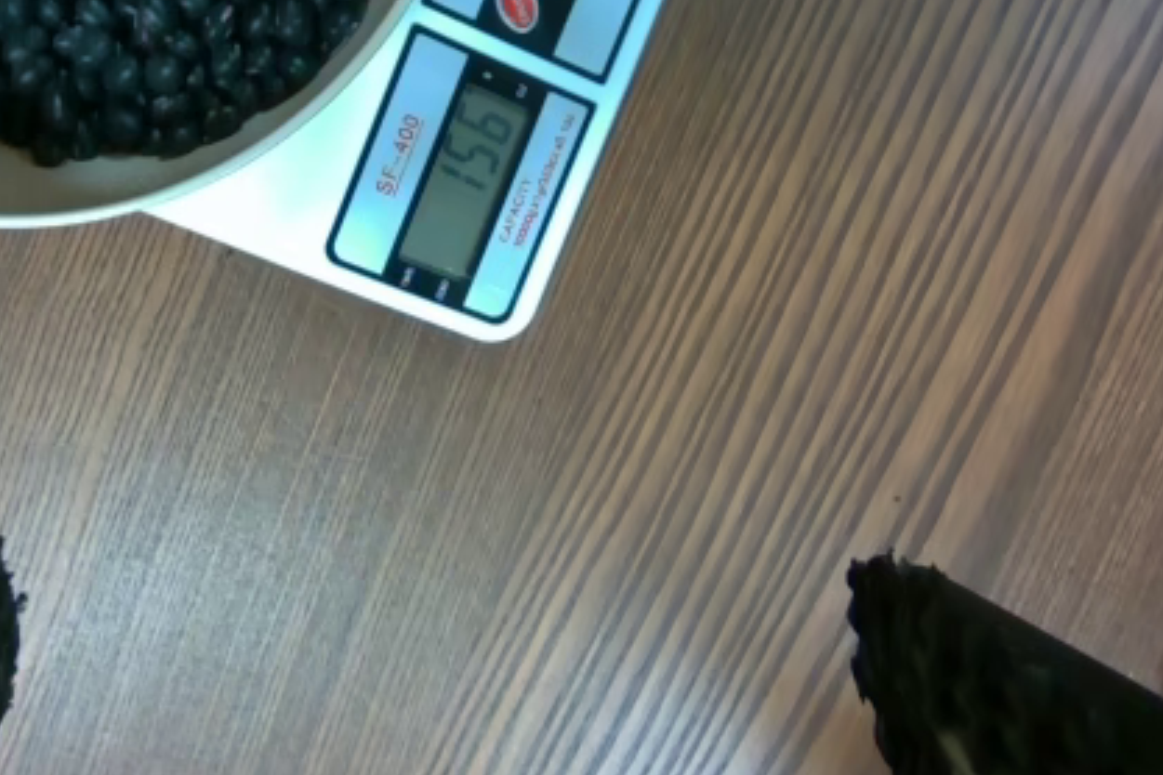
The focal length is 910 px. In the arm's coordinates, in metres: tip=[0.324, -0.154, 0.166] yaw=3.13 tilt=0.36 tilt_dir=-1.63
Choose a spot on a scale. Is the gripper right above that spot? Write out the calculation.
Scale: at (414, 199)
Spot straight below the gripper: (442, 339)
Offset right in the image ≈ -0.008 m
Offset up in the image ≈ 0.042 m
Image right, in the arm's axes = (cos(yaw), sin(yaw)) = (cos(3.13), sin(3.13)) = (-1.000, 0.012)
Image up, in the arm's axes = (-sin(yaw), cos(yaw)) = (-0.012, -1.000)
Move = offset right × image right + offset up × image up = -0.008 × (-1.000, 0.012) + 0.042 × (-0.012, -1.000) = (0.007, -0.042) m
New position = tip + move = (0.324, -0.154) + (0.007, -0.042) = (0.331, -0.196) m
Length of the move = √(0.007² + (-0.042)²) = 0.043 m
Lined up (within 0.02 m)? 0.043 ≥ 0.02, so no
